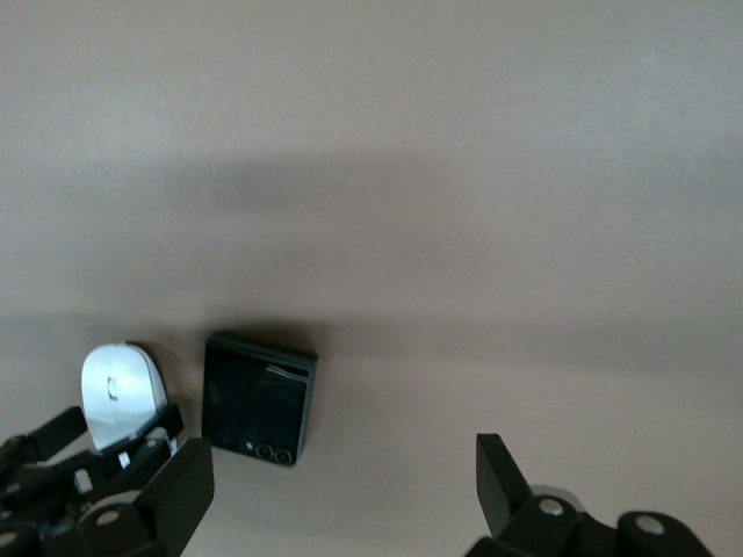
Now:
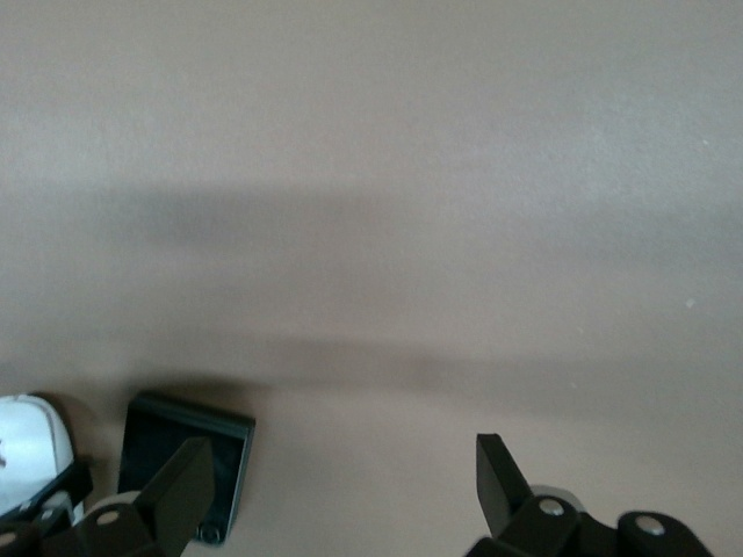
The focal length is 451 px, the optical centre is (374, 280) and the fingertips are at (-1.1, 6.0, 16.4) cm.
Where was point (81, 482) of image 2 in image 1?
[173, 420]
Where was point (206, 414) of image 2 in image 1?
[273, 350]
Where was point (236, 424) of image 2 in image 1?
[299, 358]
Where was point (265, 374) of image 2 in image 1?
[324, 314]
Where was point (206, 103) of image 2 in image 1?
[256, 58]
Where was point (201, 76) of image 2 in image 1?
[250, 31]
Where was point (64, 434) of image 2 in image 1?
[157, 376]
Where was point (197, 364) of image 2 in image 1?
[264, 307]
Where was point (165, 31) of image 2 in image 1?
out of view
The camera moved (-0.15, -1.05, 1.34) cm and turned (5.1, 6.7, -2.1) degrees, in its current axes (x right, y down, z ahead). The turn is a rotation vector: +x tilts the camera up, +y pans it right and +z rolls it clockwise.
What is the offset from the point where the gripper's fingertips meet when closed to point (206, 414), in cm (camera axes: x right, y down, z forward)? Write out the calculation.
In image 1: (273, 350)
Lens distortion: small
Corrected for the turn = (273, 350) rotated by (-5.1, -6.7, 2.1) degrees = (210, 390)
Shift in y = 390 - 414 = -24 px
Pixels from centre = 390 - 280 = 110 px
Depth = (focal length · move down - pixels from centre · move ahead) / shift = (451 · (-1.05) - 110 · 1.34) / (-24) = (-473.55 - 147.4) / (-24) = -620.95 / (-24) = 25.9 cm
Right of the camera = (x - centre x) · depth / focal length = (206 - 374) · 25.9 / 451 = -9.6 cm
Down from the camera = (y - centre y) · depth / focal length = (414 - 280) · 25.9 / 451 = 7.7 cm
Offset = (right, down, depth) - fingertips = (-9.6, 7.7, 25.9) - (-1.1, 6.0, 16.4) = (-8.5, 1.7, 9.5) cm
Would the fingertips close on that exact spot? no
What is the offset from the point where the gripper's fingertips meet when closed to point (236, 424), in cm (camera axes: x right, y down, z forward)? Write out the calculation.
In image 1: (299, 358)
Lens distortion: small
Corrected for the turn = (299, 358) rotated by (-5.1, -6.7, 2.1) degrees = (238, 399)
Shift in y = 399 - 424 = -25 px
Pixels from centre = 399 - 280 = 119 px
Depth = (focal length · move down - pixels from centre · move ahead) / shift = (451 · (-1.05) - 119 · 1.34) / (-25) = (-473.55 - 159.46) / (-25) = -633.01 / (-25) = 25.3 cm
Right of the camera = (x - centre x) · depth / focal length = (236 - 374) · 25.3 / 451 = -7.7 cm
Down from the camera = (y - centre y) · depth / focal length = (424 - 280) · 25.3 / 451 = 8.1 cm
Offset = (right, down, depth) - fingertips = (-7.7, 8.1, 25.3) - (-1.1, 6.0, 16.4) = (-6.6, 2.1, 8.9) cm
Would the fingertips close on that exact spot? no
